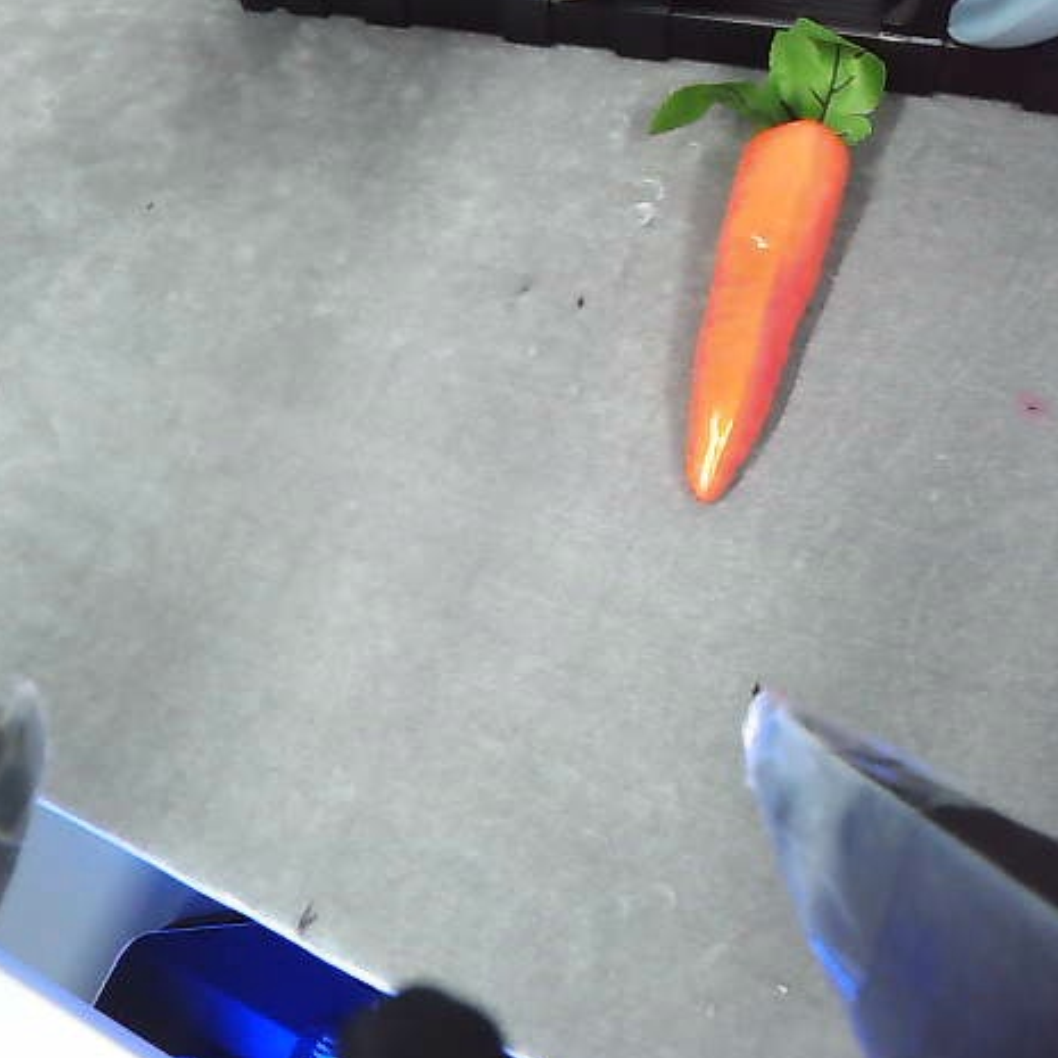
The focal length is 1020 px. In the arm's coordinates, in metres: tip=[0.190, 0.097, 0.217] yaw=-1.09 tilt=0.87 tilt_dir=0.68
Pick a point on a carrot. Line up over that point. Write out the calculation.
Carrot: at (763, 267)
Spot straight below the gripper: (555, 915)
Error right in the picture ≈ 0.088 m
Error up in the picture ≈ 0.202 m
Picture right, in the arm's axes = (cos(yaw), sin(yaw)) = (cos(-1.09), sin(-1.09)) = (0.462, -0.887)
Picture up, in the arm's axes = (-sin(yaw), cos(yaw)) = (0.887, 0.462)
Move = error right × picture right + error up × picture up = 0.088 × (0.462, -0.887) + 0.202 × (0.887, 0.462) = (0.220, 0.015) m
Goal = tip + move = (0.190, 0.097) + (0.220, 0.015) = (0.410, 0.112) m
Distance to move = √(0.220² + 0.015²) = 0.221 m
Lined up already (within 0.02 m)? 0.221 ≥ 0.02, so no
